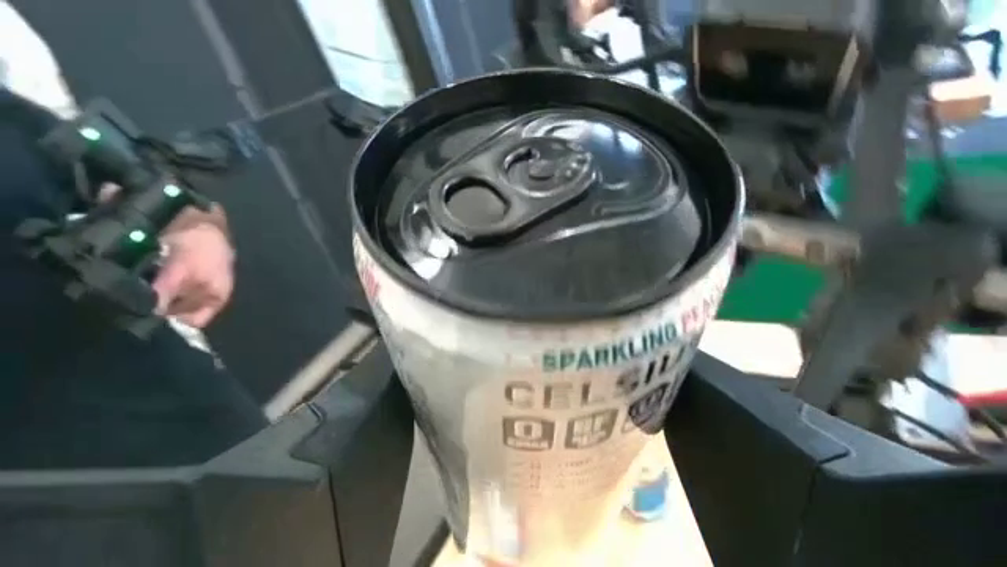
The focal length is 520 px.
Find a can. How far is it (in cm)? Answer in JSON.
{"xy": [546, 188], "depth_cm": 7.5}
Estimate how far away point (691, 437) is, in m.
0.089
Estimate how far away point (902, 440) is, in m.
0.482
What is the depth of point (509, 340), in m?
0.064
